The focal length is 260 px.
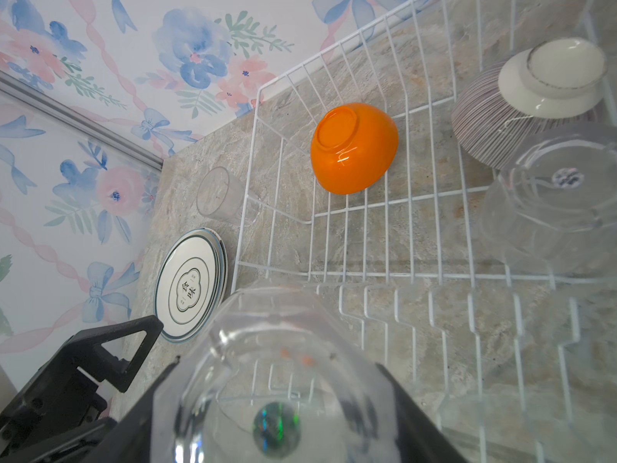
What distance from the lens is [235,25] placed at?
43.4cm

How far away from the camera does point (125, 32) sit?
432 mm

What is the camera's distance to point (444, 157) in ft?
1.090

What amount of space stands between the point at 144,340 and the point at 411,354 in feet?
0.877

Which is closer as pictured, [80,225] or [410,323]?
[410,323]

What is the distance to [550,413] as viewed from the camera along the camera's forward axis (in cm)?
23.6

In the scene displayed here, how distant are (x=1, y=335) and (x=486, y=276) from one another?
0.825m

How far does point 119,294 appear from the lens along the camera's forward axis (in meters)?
0.652

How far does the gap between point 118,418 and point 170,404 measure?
69.0cm

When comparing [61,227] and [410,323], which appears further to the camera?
[61,227]

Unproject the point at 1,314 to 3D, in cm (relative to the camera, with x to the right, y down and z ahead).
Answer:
(-62.9, 16.0, 45.1)

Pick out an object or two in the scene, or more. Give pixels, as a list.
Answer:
- clear ribbed plastic tumbler (285, 340)

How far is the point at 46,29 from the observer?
0.416m

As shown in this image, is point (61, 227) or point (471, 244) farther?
point (61, 227)

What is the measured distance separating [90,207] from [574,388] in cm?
89.3

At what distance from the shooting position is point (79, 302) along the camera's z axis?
571mm

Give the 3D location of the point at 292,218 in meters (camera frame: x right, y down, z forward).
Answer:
(-0.027, -0.018, 0.389)

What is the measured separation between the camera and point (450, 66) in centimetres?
35.6
